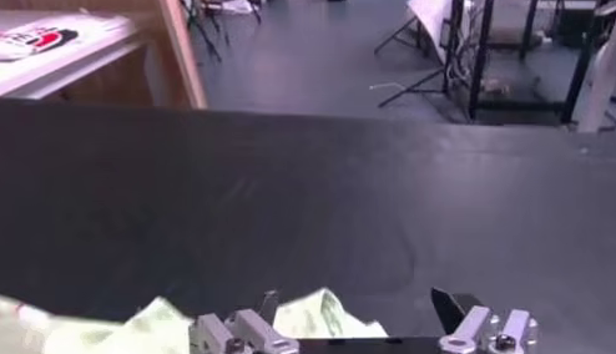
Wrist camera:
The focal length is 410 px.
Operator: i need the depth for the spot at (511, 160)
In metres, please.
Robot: 0.43 metres
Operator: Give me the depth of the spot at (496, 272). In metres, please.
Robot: 0.31 metres
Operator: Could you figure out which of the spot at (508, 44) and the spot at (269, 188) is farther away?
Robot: the spot at (508, 44)
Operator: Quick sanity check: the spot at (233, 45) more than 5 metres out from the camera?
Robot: no
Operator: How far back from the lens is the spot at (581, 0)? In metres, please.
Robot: 3.11 metres
